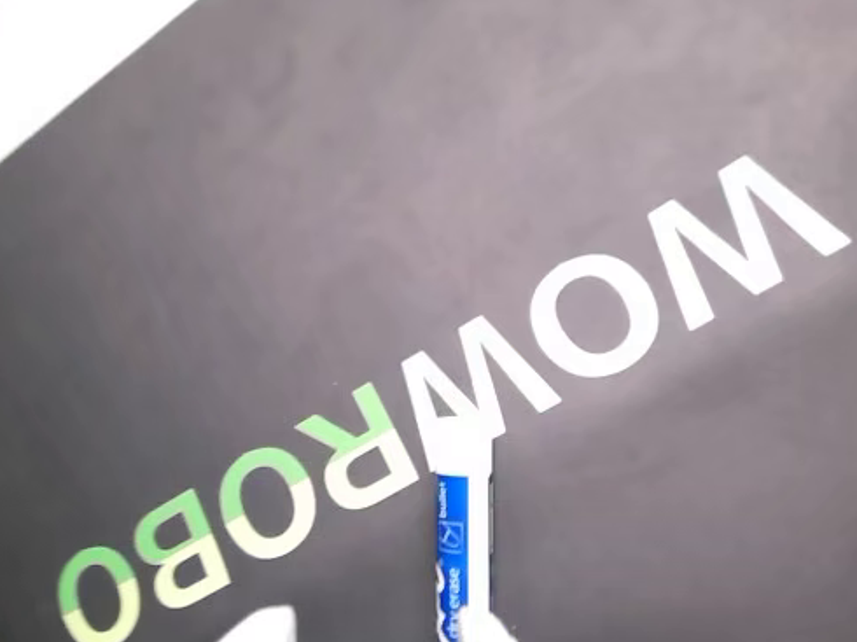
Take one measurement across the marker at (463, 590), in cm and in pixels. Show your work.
True size ~ 1.7 cm
Endpoints: (436, 590), (490, 590)
Apparent size = 490 - 436 = 54 px
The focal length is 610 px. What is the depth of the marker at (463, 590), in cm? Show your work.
Distance = focal length * true size / apparent size = 610 * 1.7 / 54 = 19.2 cm
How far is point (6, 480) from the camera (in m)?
0.264
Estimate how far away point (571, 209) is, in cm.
20.6
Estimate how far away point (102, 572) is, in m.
0.245
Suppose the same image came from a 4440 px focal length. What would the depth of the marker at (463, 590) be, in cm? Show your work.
Distance = focal length * true size / apparent size = 4440 * 1.7 / 54 = 139.8 cm
